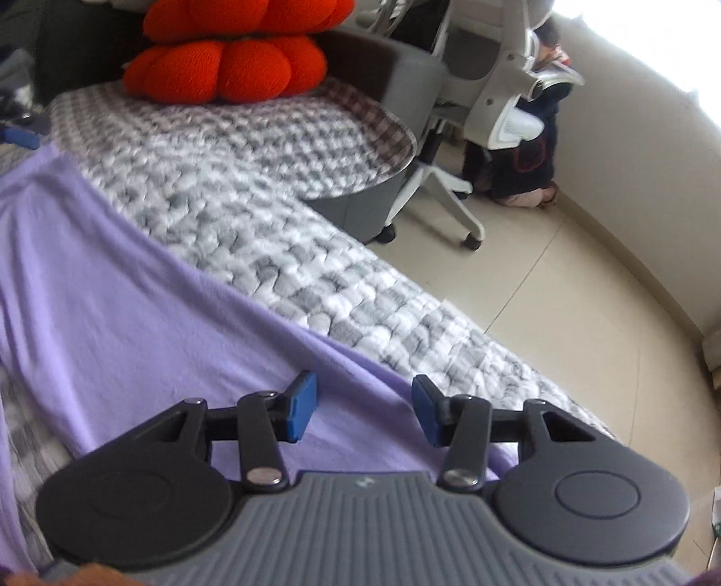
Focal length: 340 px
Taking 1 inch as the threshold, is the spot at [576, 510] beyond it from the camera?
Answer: Yep.
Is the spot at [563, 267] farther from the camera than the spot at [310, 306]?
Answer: Yep.
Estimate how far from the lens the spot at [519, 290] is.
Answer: Around 39 inches.
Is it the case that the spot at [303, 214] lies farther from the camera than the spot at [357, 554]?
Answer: Yep.
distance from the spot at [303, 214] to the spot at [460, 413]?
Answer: Around 9 inches.
